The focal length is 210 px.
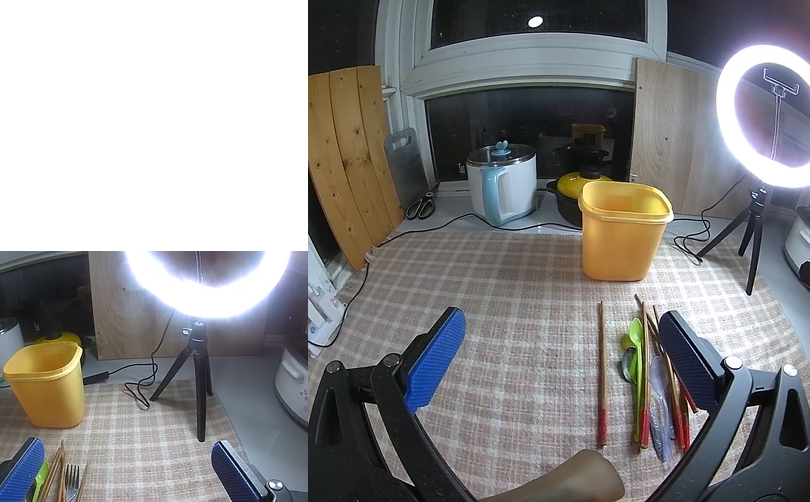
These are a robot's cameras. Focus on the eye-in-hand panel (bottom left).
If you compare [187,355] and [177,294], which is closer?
[177,294]

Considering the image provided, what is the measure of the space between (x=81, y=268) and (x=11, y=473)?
25.28 inches

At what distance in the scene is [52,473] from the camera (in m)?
0.281

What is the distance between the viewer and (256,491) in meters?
0.066

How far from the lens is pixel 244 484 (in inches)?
2.91

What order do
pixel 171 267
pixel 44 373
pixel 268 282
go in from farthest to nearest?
pixel 171 267 → pixel 44 373 → pixel 268 282

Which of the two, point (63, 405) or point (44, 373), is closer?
point (44, 373)

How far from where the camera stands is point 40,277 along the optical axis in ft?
1.781

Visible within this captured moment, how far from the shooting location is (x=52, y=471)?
0.284 metres

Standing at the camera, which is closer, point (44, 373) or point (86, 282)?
point (44, 373)

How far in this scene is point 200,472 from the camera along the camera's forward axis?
0.312 meters

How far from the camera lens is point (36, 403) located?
0.326 metres

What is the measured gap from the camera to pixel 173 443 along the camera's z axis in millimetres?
361

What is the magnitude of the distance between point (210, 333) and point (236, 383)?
0.177 m

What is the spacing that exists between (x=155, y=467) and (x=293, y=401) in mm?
337

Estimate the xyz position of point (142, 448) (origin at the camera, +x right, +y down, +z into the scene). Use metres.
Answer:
(-0.018, 0.128, 0.352)

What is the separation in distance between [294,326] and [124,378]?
0.767 meters

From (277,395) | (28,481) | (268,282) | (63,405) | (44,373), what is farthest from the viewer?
(277,395)

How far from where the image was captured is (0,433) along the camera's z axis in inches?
13.45

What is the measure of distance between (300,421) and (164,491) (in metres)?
0.346

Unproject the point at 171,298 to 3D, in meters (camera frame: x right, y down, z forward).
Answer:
(0.029, -0.123, 0.307)

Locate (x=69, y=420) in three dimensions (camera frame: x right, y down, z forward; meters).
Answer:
(-0.161, 0.086, 0.365)

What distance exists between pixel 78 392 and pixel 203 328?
0.248 meters
